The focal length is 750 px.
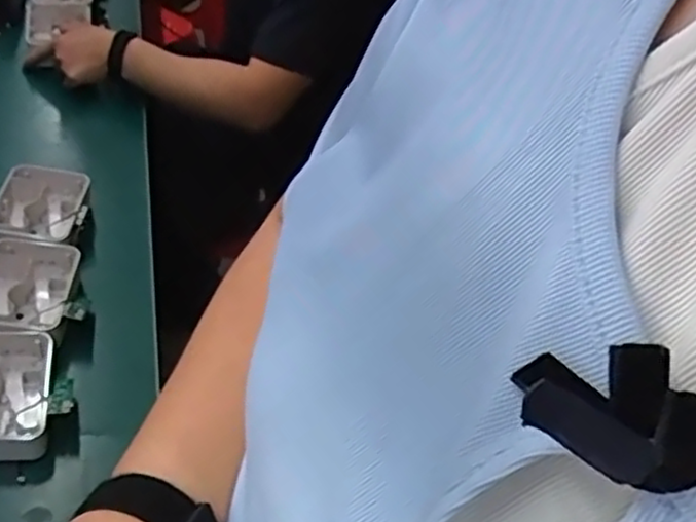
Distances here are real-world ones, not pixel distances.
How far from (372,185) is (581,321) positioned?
0.295ft

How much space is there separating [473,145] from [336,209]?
5.2 centimetres

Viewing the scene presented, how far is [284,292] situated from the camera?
261mm

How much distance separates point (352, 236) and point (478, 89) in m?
0.057

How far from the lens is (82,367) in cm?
73.3

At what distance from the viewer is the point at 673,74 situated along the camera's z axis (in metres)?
0.192

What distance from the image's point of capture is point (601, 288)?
0.185m

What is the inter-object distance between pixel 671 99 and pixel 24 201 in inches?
31.40

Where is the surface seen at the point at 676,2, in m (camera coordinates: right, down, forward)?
(0.074, -0.060, 0.198)

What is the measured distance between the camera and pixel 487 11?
23.6 cm

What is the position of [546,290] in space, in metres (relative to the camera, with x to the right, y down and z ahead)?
(0.046, 0.008, 0.193)

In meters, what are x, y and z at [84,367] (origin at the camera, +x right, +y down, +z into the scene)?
(-0.273, 0.110, 0.735)

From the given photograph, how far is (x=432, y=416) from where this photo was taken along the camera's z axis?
202 millimetres

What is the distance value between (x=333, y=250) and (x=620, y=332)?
3.88 inches

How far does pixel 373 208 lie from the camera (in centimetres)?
24.8

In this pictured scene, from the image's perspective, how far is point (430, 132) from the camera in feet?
0.793

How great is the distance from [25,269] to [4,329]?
83 mm

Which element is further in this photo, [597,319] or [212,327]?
[212,327]

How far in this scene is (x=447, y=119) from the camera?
0.780 ft
